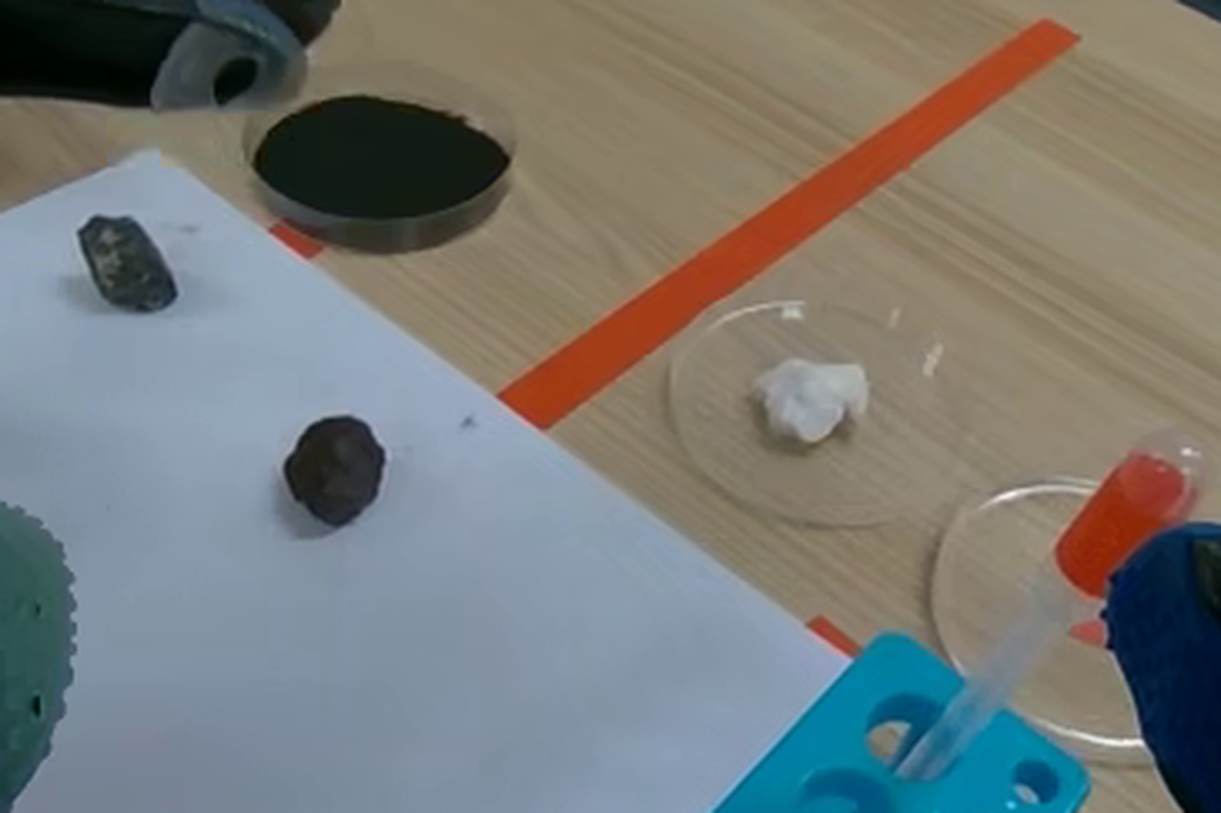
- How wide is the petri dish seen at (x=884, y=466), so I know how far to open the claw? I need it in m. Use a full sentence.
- Side to side, the width of the petri dish seen at (x=884, y=466) is about 0.090m.
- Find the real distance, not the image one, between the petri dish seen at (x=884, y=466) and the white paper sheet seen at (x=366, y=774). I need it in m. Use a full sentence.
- Going straight from the petri dish seen at (x=884, y=466) to the white paper sheet seen at (x=366, y=774) covers 0.173m.
